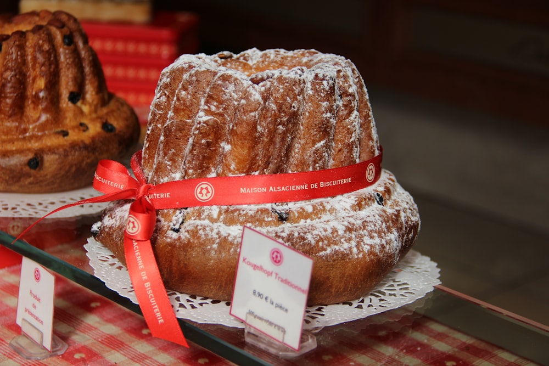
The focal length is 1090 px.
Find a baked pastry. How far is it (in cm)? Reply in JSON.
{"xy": [269, 141], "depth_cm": 67.8}
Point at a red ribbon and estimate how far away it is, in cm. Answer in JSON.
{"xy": [197, 197], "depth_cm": 67.5}
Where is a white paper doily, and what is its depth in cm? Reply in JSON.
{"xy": [216, 311], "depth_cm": 66.5}
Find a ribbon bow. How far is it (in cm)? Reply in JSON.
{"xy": [137, 243], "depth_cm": 67.7}
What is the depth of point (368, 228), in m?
0.689
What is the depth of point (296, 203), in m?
0.684
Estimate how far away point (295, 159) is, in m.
0.689
